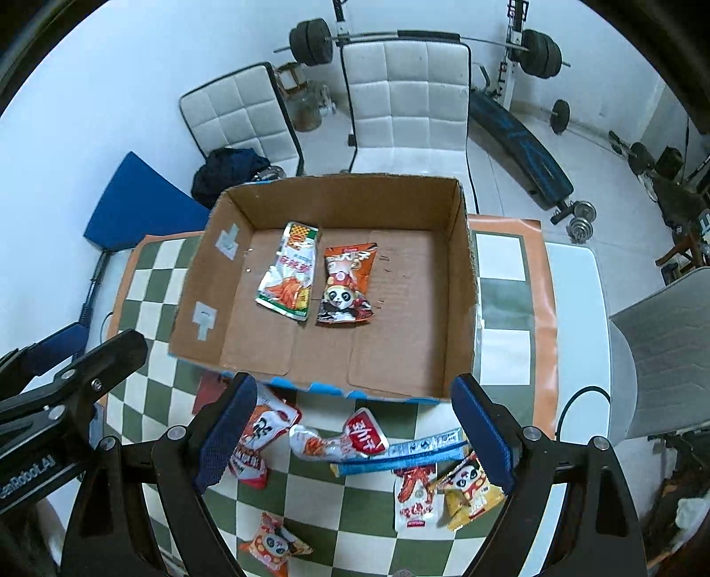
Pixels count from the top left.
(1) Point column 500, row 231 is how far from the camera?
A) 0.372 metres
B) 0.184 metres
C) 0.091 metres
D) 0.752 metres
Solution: A) 0.372 metres
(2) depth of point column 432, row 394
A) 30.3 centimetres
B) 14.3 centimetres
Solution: A) 30.3 centimetres
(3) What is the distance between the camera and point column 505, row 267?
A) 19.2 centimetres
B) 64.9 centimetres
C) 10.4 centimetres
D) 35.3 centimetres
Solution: D) 35.3 centimetres
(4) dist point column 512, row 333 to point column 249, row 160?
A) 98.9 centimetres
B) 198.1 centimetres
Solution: A) 98.9 centimetres
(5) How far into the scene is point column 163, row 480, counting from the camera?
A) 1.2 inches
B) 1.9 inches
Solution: B) 1.9 inches
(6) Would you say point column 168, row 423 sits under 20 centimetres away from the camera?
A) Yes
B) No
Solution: B) No
